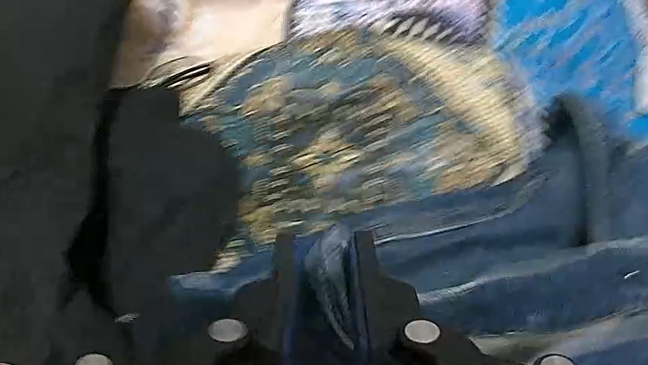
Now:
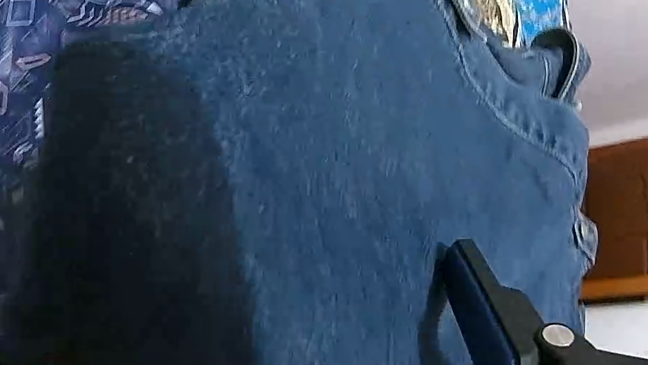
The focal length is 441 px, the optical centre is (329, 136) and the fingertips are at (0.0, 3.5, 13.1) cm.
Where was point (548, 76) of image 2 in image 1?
[569, 197]
